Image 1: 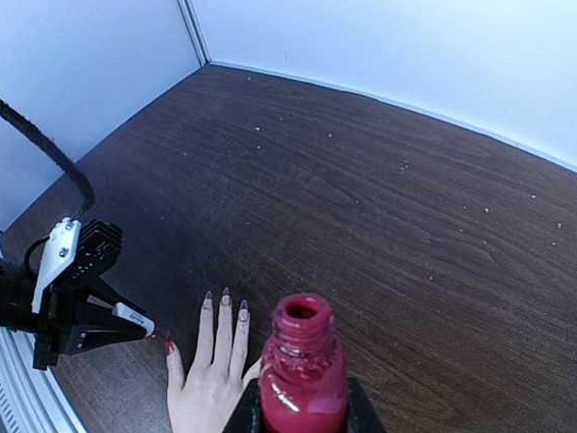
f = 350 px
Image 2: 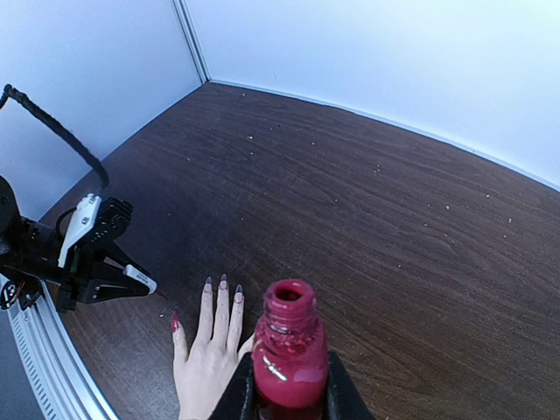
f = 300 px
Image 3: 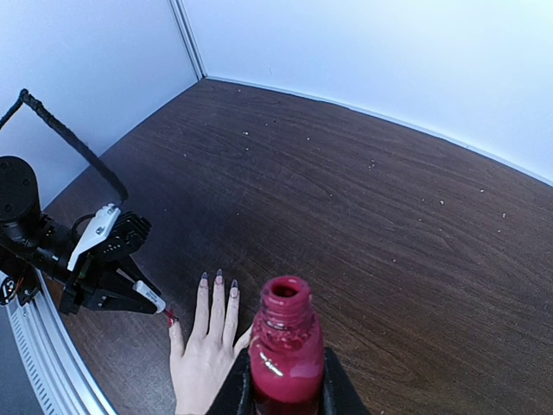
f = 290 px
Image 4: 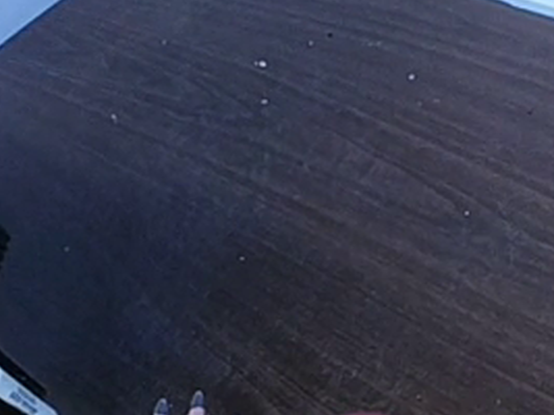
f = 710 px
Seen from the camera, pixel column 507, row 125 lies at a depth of 19.7 inches.
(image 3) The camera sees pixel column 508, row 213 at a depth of 14.9 inches.
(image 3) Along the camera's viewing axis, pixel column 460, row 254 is 14.1 inches out.
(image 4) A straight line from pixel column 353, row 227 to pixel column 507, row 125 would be 5.6 inches long.
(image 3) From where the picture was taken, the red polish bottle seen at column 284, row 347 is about 2.6 inches away.
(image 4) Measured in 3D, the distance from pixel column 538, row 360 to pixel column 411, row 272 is 3.9 inches.
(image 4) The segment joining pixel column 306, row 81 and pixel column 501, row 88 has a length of 6.4 inches.
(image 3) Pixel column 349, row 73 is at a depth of 22.7 inches.
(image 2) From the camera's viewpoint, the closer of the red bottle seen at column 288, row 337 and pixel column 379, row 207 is the red bottle seen at column 288, row 337.
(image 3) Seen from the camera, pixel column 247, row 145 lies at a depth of 23.1 inches.
